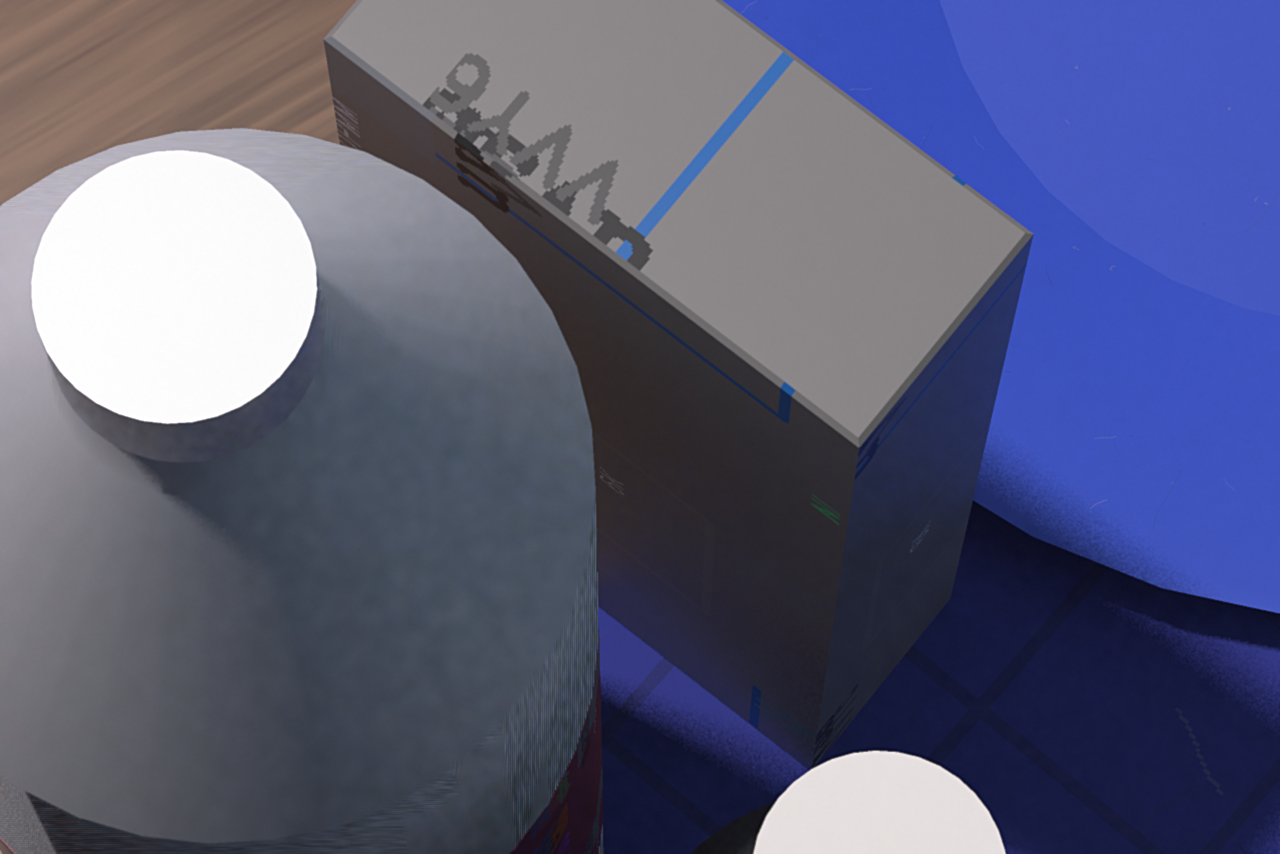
Find the depth of the box at pixel (722, 319). Answer: 71.7 cm
camera to the spot at pixel (998, 343) distance pls Answer: 75.9 cm
Range to the bottle at pixel (287, 516)? Answer: 62.4 cm
